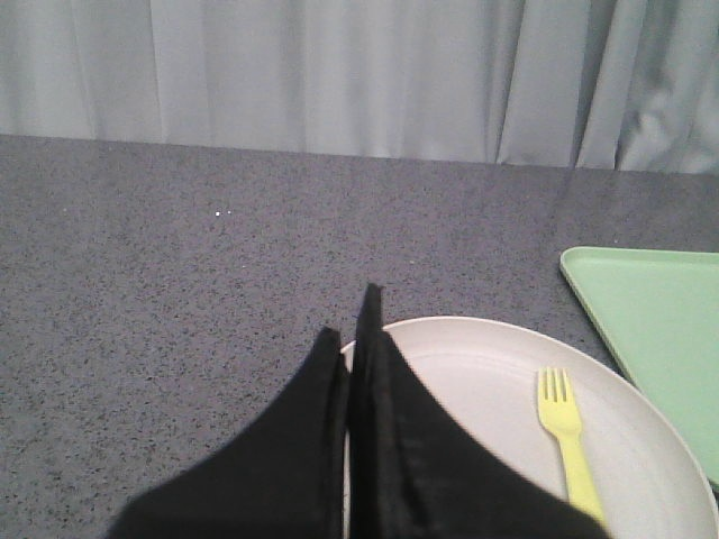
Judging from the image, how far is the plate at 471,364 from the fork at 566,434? Around 7.6 cm.
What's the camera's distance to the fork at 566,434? Around 34.5 cm.
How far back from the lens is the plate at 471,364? Around 39.3 cm.
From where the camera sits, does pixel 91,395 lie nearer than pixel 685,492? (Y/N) N.
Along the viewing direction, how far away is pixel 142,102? Around 69.9 cm.
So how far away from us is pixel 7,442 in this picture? Around 32.2 cm.
